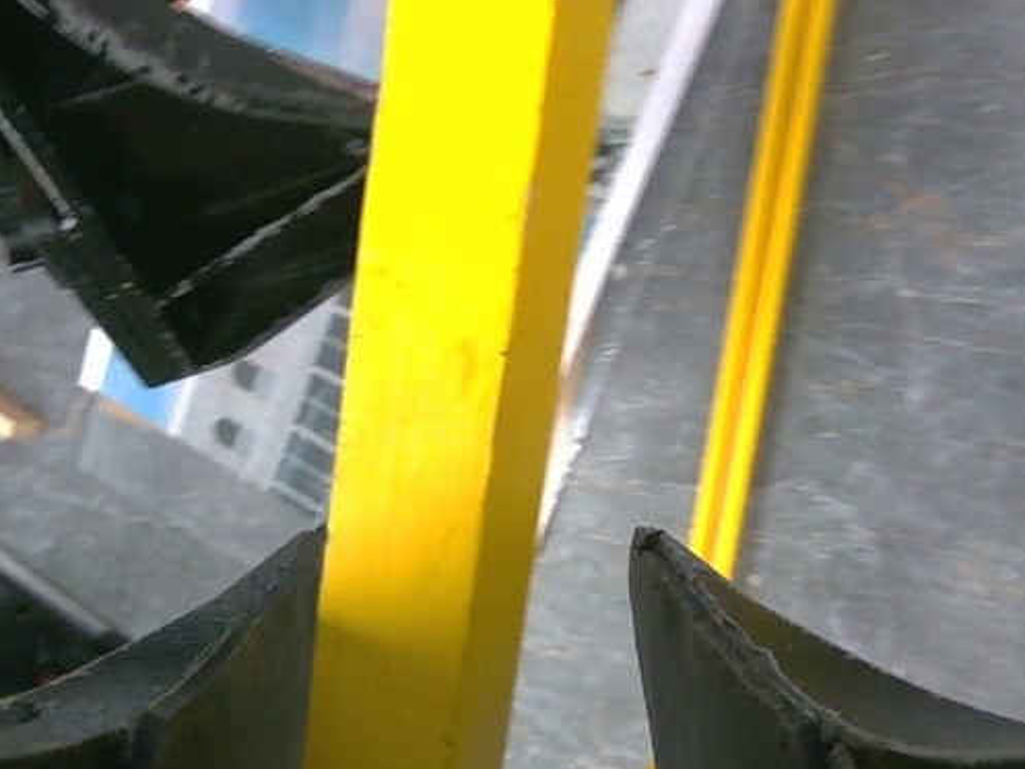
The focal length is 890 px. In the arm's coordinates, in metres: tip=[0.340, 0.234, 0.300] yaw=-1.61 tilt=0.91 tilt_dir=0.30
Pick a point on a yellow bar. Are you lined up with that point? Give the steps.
Yellow bar: pixel (498, 23)
Going straight down, the gripper lands at: (480, 548)
Offset right in the picture: about 0.018 m
Offset up in the picture: about 0.070 m
Picture right, in the arm's axes = (cos(yaw), sin(yaw)) = (cos(-1.61), sin(-1.61)) = (-0.039, -0.999)
Picture up, in the arm's axes = (-sin(yaw), cos(yaw)) = (0.999, -0.039)
Move = offset right * picture right + offset up * picture up = 0.018 * (-0.039, -0.999) + 0.070 * (0.999, -0.039) = (0.069, -0.021) m
Goal = tip + move = (0.340, 0.234) + (0.069, -0.021) = (0.409, 0.213) m
Distance to move = sqrt(0.069^2 + (-0.021)^2) = 0.072 m
Lined up (within 0.02 m)? 0.072 >= 0.02, so no
